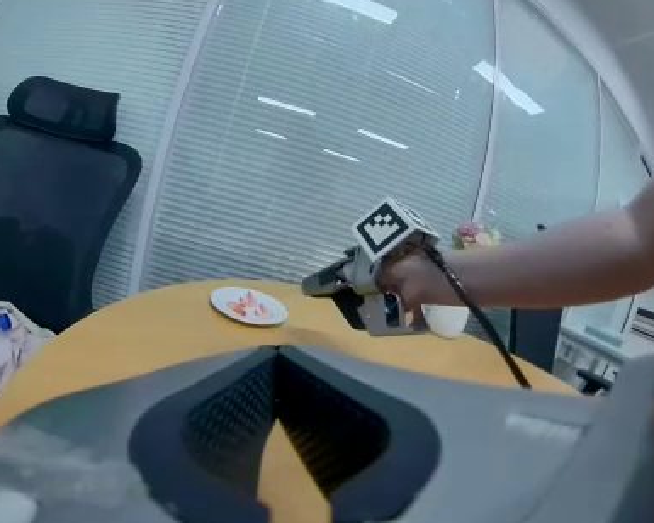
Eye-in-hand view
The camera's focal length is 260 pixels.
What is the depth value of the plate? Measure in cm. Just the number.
46.0

